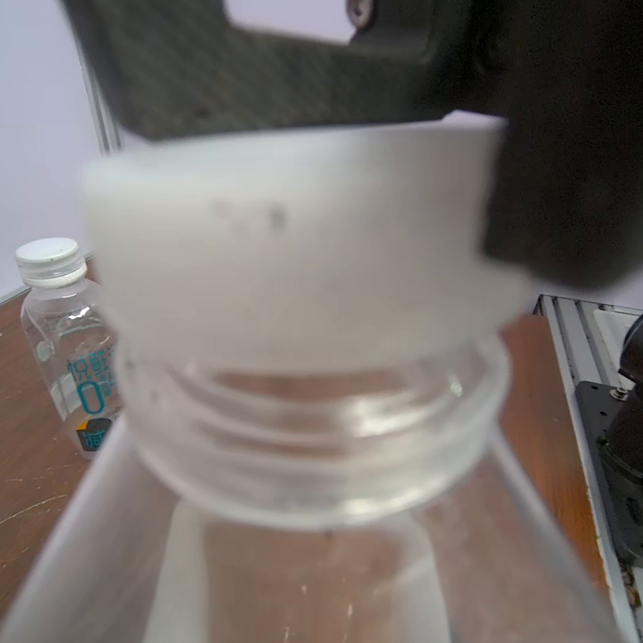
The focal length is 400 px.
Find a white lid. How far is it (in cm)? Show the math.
Pixel: (50, 261)
Opposite edges: (45, 238), (56, 287)
Size in the image = √((56 − 45)² + (287 − 238)²) = 50 px
Physical size ≈ 3.3 cm
Distance = focal length × physical size / size in the image = 400 × 3.3 / 50 = 26.4 cm
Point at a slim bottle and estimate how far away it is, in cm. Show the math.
Pixel: (71, 336)
Opposite edges: (34, 357), (114, 334)
Size in the image = √((114 − 34)² + (357 − 334)²) = 83 px
Physical size ≈ 5.9 cm
Distance = focal length × physical size / size in the image = 400 × 5.9 / 83 = 28.4 cm
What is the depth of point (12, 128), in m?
0.518
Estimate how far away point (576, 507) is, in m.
0.311
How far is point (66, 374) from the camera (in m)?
0.297
